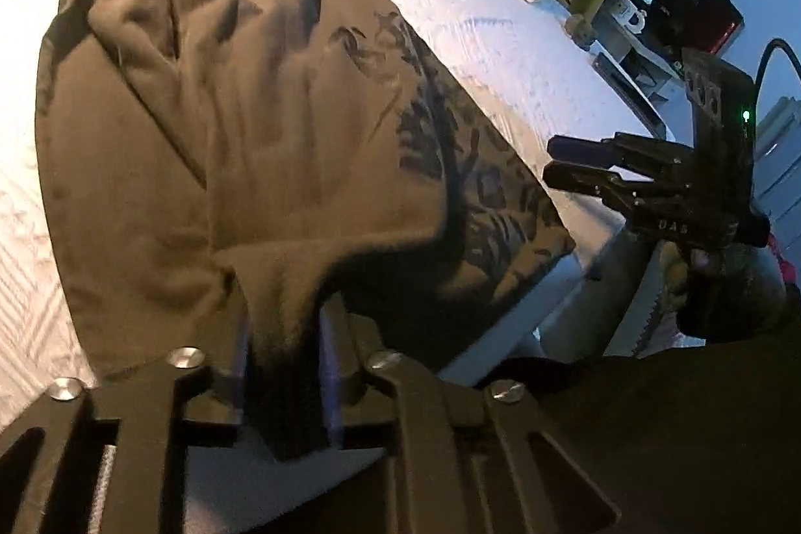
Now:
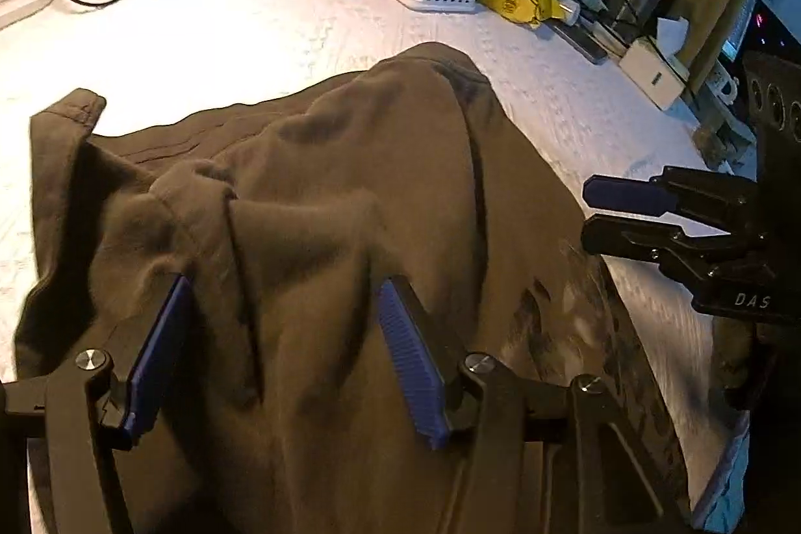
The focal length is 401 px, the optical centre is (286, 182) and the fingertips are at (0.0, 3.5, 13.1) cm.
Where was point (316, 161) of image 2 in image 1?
out of view
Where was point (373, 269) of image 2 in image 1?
[239, 3]
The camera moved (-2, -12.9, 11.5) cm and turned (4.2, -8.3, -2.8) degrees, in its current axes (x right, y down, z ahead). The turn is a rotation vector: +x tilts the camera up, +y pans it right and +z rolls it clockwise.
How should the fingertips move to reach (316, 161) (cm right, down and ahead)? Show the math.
Match in image 1: out of view, so can't triangulate
Estimated depth: about 17.1 cm
Right of the camera = (x - centre x) * depth / focal length = (316 - 286) * 17.1 / 401 = 1.3 cm
Down from the camera = (y - centre y) * depth / focal length = (161 - 182) * 17.1 / 401 = -0.9 cm
Offset = (right, down, depth) - fingertips = (1.3, -0.9, 17.1) - (0.0, 3.5, 13.1) = (1.3, -4.4, 4.0) cm
Between the fingers? no
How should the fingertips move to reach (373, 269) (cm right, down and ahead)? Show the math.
Match in image 1: (239, 3)
Lens distortion: too large to triangulate
Estimated depth: about 13.5 cm
Right of the camera = (x - centre x) * depth / focal length = (373 - 286) * 13.5 / 401 = 2.9 cm
Down from the camera = (y - centre y) * depth / focal length = (269 - 182) * 13.5 / 401 = 2.9 cm
Offset = (right, down, depth) - fingertips = (2.9, 2.9, 13.5) - (0.0, 3.5, 13.1) = (2.9, -0.6, 0.4) cm
Between the fingers? maybe
